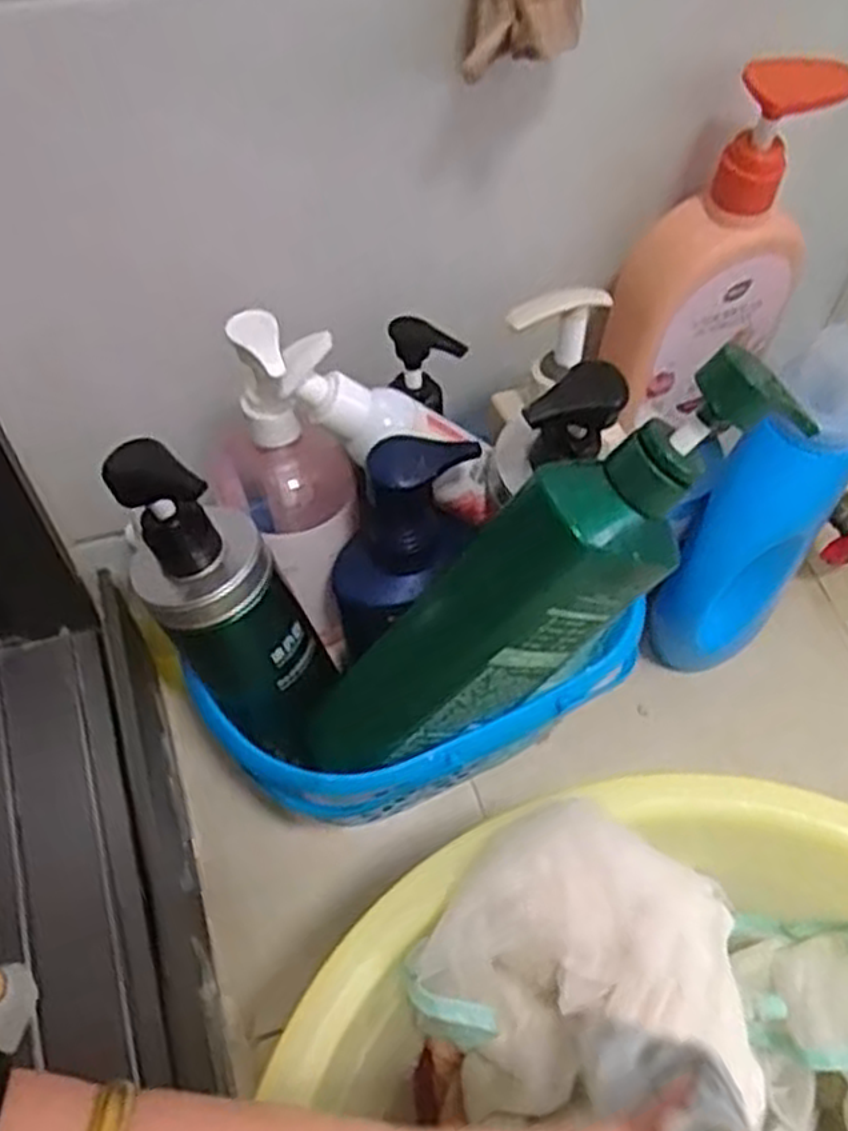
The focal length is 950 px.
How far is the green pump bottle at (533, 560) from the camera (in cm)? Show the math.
Endpoints: (326, 773), (755, 357)
Real size ≈ 27.1 cm
Size in the image = √((755 − 326)² + (773 − 357)²) = 598 px
Distance = focal length × real size / size in the image = 950 × 27.1 / 598 = 43.1 cm
